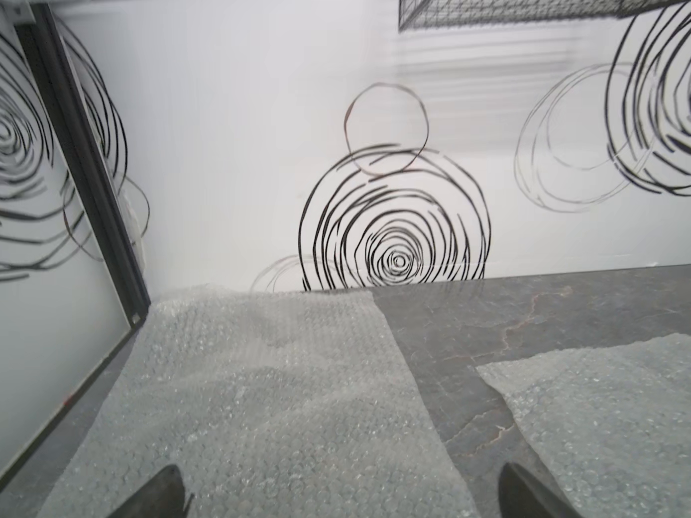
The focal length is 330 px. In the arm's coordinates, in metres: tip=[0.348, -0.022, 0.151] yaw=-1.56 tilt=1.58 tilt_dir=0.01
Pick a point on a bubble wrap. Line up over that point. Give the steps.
Bubble wrap: pixel (673, 428)
Going straight down, the gripper lands: below the picture
Error right in the picture ≈ 0.264 m
Error up in the picture ≈ 0.128 m
Picture right, in the arm's axes = (cos(yaw), sin(yaw)) = (cos(-1.56), sin(-1.56)) = (0.011, -1.000)
Picture up, in the arm's axes = (-sin(yaw), cos(yaw)) = (1.000, 0.011)
Move = error right × picture right + error up × picture up = 0.264 × (0.011, -1.000) + 0.128 × (1.000, 0.011) = (0.131, -0.263) m
Goal = tip + move = (0.348, -0.022) + (0.131, -0.263) = (0.479, -0.285) m
Distance to move = √(0.131² + (-0.263)²) = 0.294 m
Already lined up (within 0.02 m)? 0.294 ≥ 0.02, so no
